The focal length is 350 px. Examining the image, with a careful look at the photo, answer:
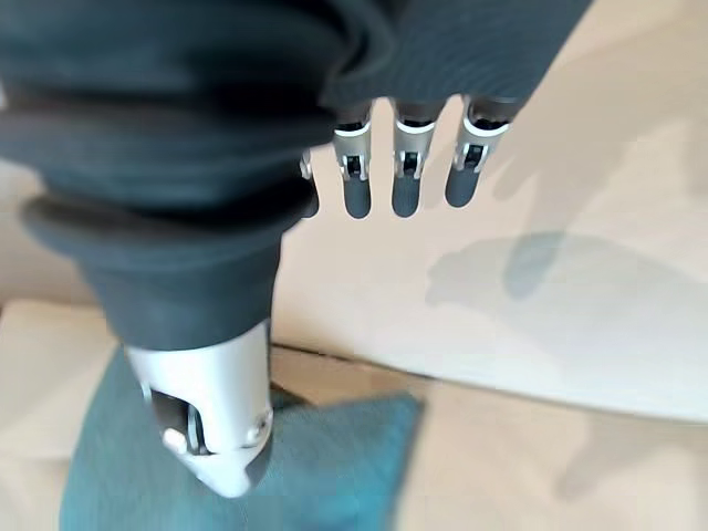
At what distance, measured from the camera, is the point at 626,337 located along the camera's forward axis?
0.175 meters

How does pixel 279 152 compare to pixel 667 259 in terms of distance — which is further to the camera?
pixel 667 259

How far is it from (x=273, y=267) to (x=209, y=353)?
21mm

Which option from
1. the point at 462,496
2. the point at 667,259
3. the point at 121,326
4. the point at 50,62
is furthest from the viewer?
the point at 462,496

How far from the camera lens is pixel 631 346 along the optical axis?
176 millimetres

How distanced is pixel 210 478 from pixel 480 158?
0.142 m

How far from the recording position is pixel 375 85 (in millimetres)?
71

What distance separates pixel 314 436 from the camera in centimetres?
28.5

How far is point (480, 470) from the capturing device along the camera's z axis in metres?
0.253

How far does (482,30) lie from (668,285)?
0.160 m

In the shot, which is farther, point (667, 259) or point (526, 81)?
point (667, 259)

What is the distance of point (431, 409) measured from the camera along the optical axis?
0.937ft

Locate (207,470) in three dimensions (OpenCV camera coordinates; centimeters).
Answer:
(-3.4, 5.0, 9.2)

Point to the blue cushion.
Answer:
(322, 466)

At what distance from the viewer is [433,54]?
65 mm

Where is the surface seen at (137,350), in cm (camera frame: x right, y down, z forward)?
(-3.7, 1.3, 6.6)

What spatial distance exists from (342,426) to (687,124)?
0.272 metres

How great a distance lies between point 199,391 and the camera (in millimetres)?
72
